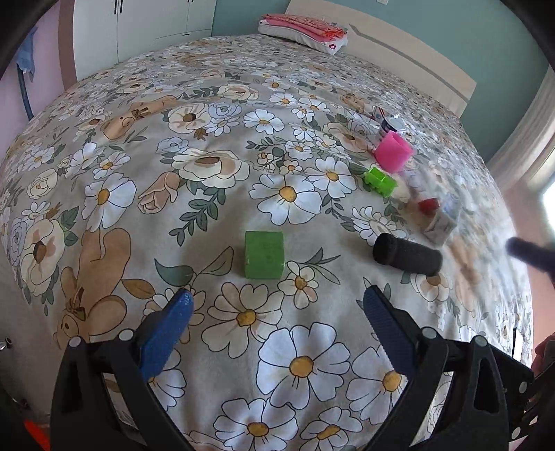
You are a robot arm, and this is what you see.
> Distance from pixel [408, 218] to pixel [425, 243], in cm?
Roughly 4.7 cm in a straight line.
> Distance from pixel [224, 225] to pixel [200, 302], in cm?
Roughly 7.7 cm in a straight line.
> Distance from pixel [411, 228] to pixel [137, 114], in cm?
Roughly 47.2 cm in a straight line.
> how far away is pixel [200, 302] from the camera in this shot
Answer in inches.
Maybe 5.9 in.
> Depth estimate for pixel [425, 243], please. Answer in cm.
Depth: 24.3 cm.
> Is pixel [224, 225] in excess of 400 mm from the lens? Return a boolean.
false
